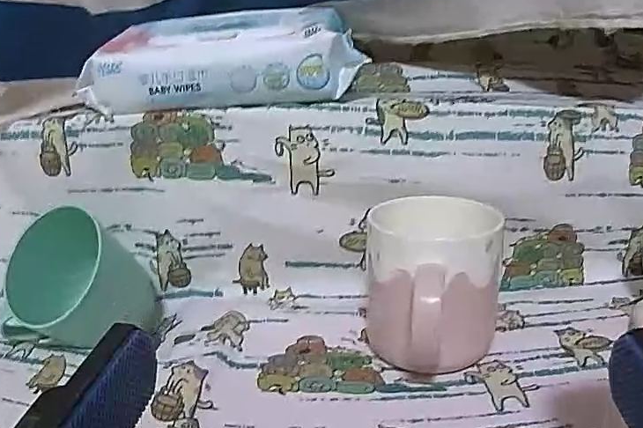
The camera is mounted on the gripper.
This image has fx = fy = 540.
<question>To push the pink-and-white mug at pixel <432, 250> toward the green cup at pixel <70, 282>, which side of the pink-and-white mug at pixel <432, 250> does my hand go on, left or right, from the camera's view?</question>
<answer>right</answer>
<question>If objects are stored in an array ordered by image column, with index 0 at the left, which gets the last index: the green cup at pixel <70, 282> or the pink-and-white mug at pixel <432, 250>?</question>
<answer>the pink-and-white mug</answer>
